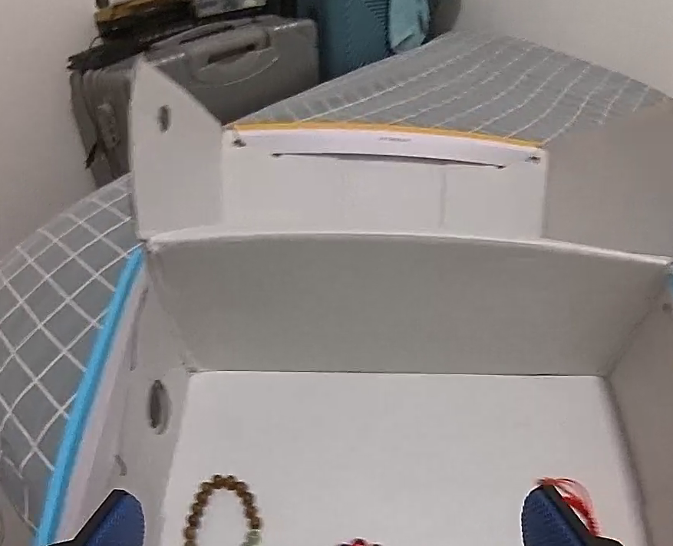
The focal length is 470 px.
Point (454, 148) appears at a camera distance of 0.47 metres.
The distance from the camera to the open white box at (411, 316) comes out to 0.29 metres.
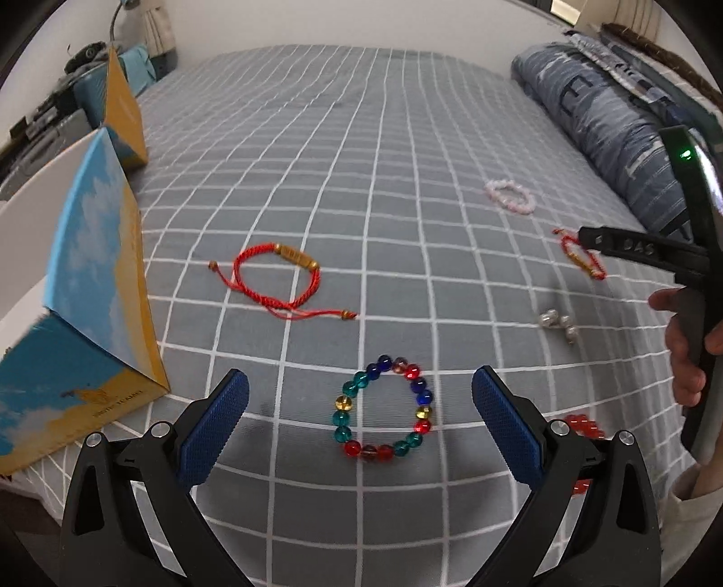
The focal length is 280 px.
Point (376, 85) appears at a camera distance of 0.55 metres.
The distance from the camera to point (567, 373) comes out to 0.17 metres.
